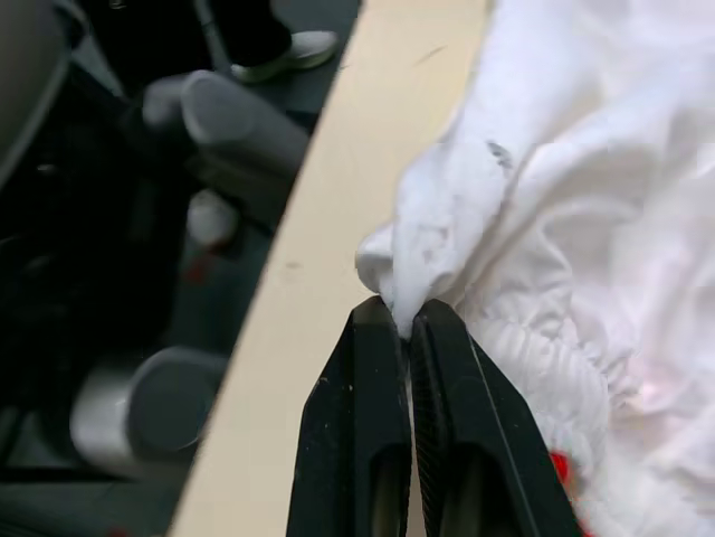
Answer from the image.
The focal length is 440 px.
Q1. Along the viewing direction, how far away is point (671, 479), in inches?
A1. approximately 4 in

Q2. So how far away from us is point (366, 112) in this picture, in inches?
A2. approximately 8 in

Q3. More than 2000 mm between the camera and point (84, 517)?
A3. nope

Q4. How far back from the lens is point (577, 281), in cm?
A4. approximately 11 cm

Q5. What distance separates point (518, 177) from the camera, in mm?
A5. approximately 92 mm

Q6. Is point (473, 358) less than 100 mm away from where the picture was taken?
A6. yep

